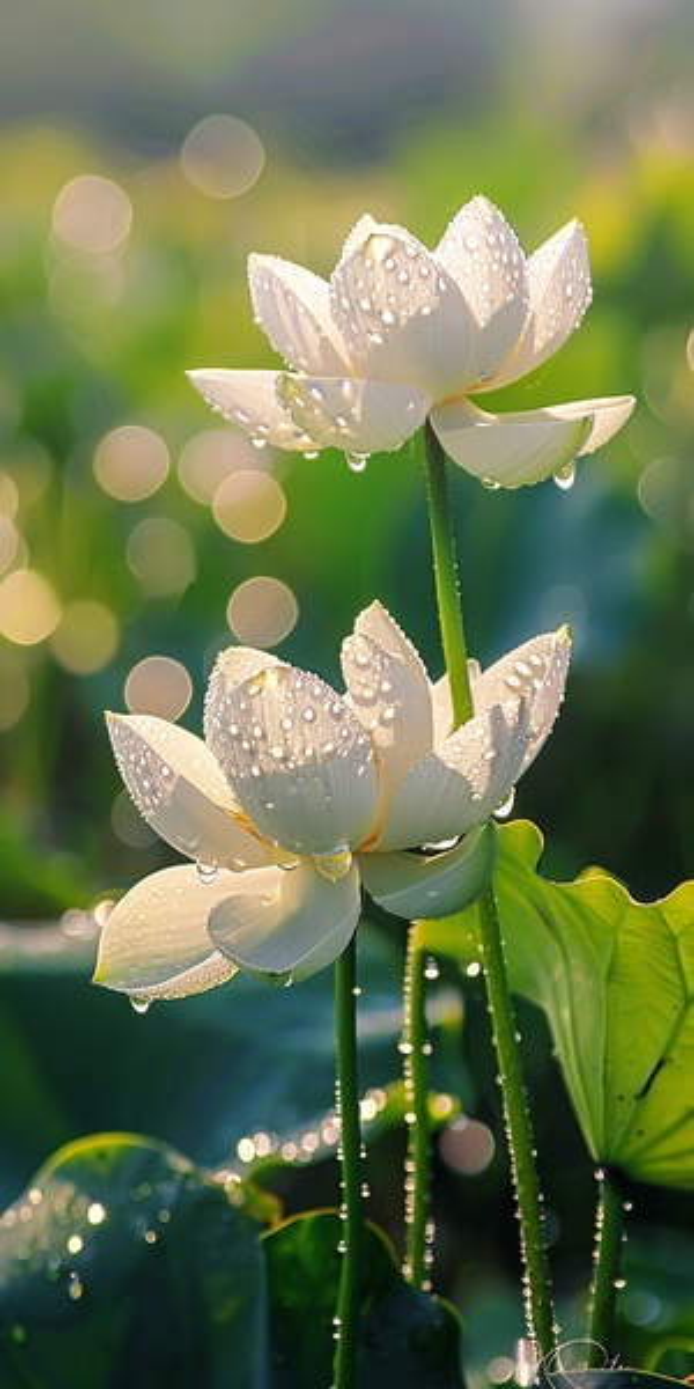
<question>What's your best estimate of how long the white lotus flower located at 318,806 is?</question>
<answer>About 0.200m.</answer>
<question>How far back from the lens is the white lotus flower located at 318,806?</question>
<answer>About 1.080m.</answer>
